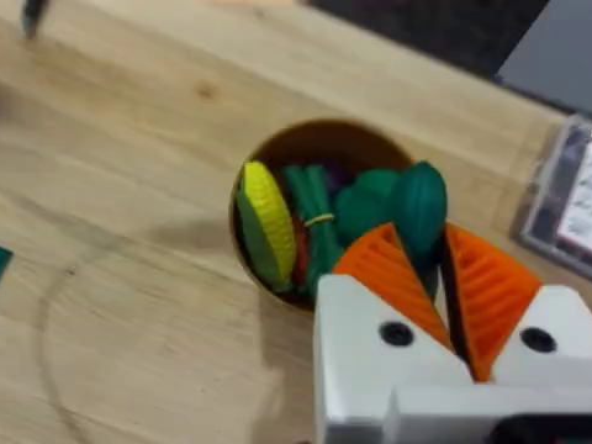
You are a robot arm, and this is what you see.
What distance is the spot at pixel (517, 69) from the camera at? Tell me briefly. Approximately 138.2 cm.
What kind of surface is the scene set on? It is set on a light wooden surface with visible grain.
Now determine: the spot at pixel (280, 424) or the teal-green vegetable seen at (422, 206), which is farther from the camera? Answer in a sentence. That would be the spot at pixel (280, 424).
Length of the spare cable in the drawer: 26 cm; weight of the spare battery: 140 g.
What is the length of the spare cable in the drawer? The spare cable is 26 cm long.
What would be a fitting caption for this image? A robotic gripper reaches for play food in a round bowl.
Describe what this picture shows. A gripper with orange ribbed finger pads is at a green toy vegetable above a round container holding a toy corn cob and other colorful pieces.
